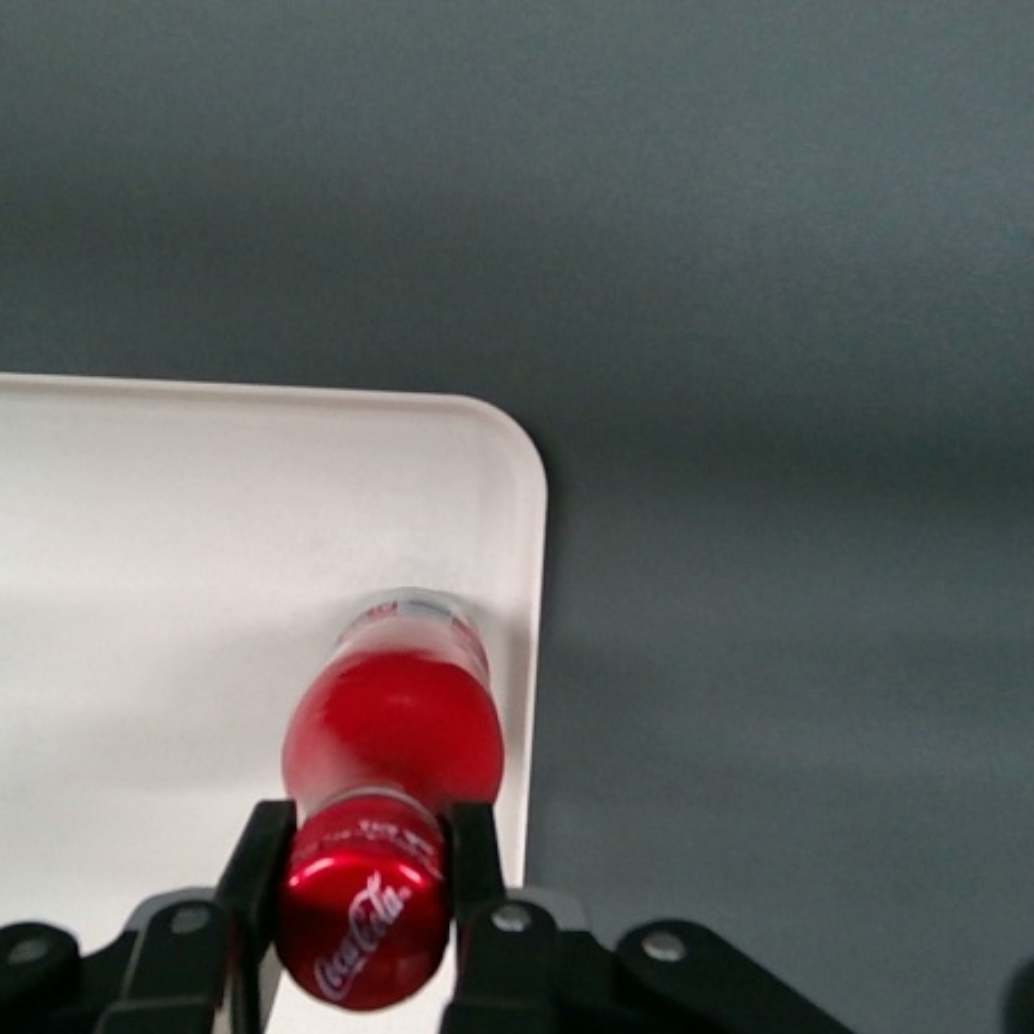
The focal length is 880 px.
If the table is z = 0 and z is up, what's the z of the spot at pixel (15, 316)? 0 mm
